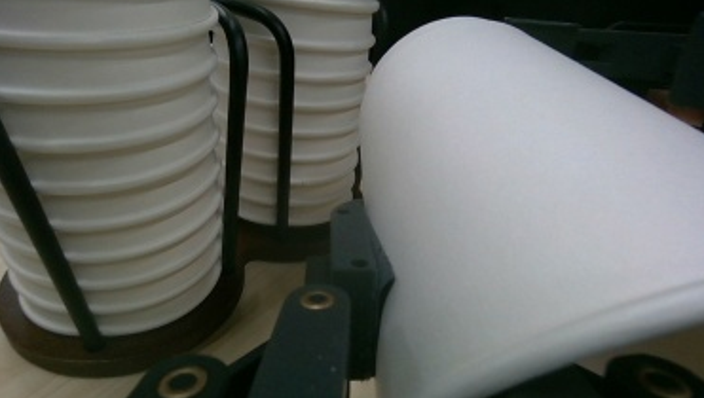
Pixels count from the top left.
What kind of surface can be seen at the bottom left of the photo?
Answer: A light, wood-like surface
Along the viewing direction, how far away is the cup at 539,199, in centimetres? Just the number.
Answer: 6.5
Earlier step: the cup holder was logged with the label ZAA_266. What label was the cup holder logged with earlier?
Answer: The cup holder was logged with the label ZAA_266.
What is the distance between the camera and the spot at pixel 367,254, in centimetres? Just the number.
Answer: 8.4
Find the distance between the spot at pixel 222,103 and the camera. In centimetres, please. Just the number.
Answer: 17.4
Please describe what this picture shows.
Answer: A dark gripper holds a tilted white cup beside two stacks of white cups in holders with black rods and dark brown bases.
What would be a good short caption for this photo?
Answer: Gripper holding a white paper cup
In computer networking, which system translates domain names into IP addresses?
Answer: The Domain Name System (DNS)
